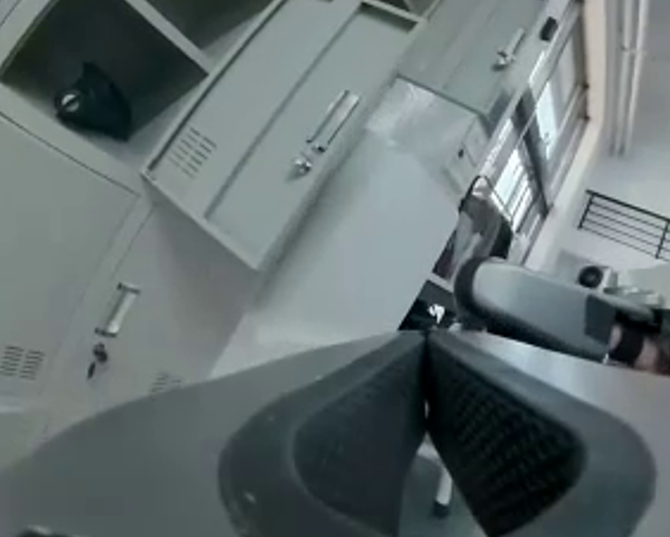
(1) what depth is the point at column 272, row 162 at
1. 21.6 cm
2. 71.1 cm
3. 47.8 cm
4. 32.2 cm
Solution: 3. 47.8 cm
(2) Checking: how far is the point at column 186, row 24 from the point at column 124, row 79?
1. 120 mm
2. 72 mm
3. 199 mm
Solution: 3. 199 mm
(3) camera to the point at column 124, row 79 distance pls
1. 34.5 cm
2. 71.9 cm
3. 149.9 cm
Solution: 2. 71.9 cm
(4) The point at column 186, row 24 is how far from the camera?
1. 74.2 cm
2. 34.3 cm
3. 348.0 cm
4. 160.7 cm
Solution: 1. 74.2 cm
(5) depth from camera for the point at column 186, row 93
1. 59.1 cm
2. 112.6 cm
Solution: 1. 59.1 cm
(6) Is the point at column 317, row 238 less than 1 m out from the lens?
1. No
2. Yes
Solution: 2. Yes
